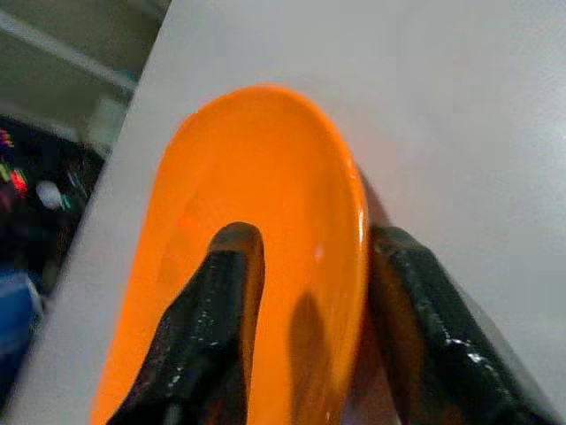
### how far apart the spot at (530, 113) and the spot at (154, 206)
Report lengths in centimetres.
23.6

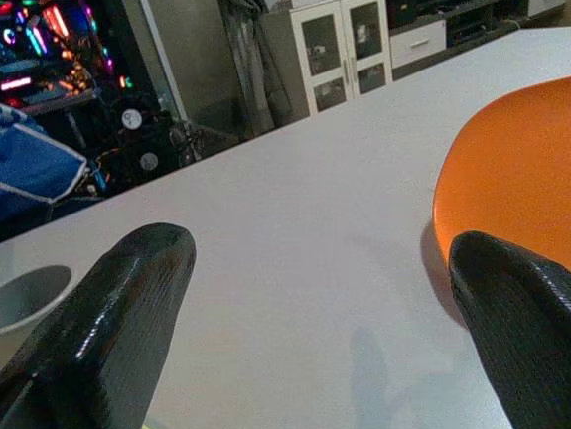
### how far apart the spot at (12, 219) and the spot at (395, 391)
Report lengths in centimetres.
71.3

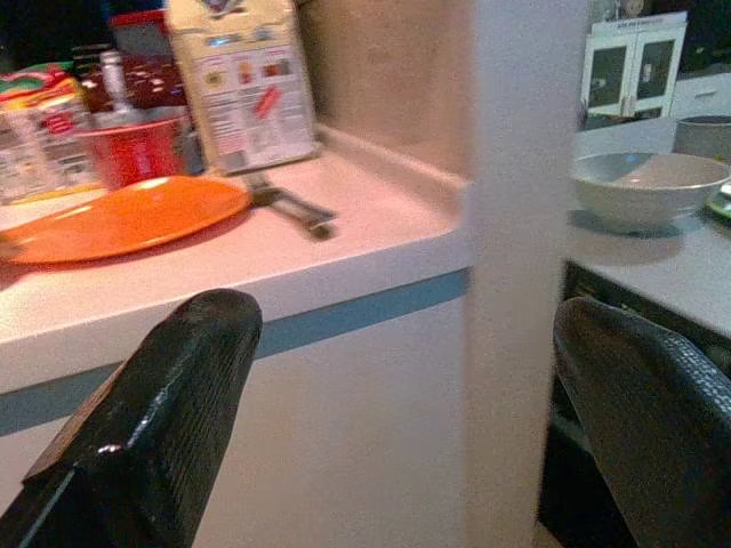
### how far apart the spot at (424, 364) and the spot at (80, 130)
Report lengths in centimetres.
53.7

